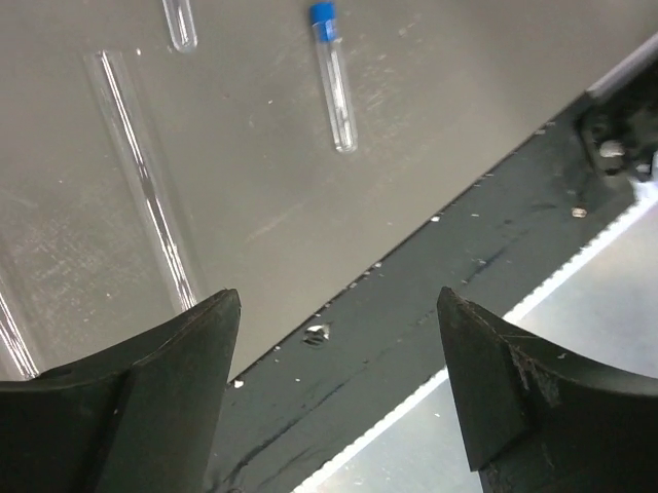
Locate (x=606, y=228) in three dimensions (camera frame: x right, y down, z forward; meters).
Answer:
(0.231, -0.016, 0.338)

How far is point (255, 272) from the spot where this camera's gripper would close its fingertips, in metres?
0.13

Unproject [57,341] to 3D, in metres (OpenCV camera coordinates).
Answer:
(-0.171, 0.058, 0.246)

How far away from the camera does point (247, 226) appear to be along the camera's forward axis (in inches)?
10.10

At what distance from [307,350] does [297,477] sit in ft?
0.39

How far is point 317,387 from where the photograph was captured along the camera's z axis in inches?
12.09

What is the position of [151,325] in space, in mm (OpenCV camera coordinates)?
(-118, 51, 259)

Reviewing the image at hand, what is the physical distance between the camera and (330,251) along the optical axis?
27.8cm

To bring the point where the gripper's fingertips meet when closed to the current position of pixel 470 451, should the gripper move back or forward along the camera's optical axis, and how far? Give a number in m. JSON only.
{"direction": "back", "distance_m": 0.037}

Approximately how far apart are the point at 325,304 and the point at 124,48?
19.7cm

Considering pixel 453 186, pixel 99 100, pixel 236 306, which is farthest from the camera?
pixel 453 186

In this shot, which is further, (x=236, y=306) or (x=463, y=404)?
(x=236, y=306)

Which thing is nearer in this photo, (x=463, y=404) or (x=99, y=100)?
(x=463, y=404)

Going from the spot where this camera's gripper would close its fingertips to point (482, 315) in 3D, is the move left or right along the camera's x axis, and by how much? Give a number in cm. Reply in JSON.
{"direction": "right", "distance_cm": 4.0}

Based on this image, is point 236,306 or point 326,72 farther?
point 326,72

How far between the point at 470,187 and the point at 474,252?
5.1cm

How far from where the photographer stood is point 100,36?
0.20 m

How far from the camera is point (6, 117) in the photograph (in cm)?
20.4

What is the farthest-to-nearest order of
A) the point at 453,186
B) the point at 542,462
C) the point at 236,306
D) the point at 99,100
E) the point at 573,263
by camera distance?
1. the point at 573,263
2. the point at 453,186
3. the point at 99,100
4. the point at 236,306
5. the point at 542,462

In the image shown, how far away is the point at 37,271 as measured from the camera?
0.23 metres

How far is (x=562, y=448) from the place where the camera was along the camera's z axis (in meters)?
0.07

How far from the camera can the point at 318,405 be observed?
0.31 metres

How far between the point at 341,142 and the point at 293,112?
1.40 inches

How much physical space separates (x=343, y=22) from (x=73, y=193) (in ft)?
0.60

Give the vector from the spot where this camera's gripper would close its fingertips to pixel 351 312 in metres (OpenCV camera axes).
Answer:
(0.011, 0.029, 0.147)

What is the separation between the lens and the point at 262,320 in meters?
0.28
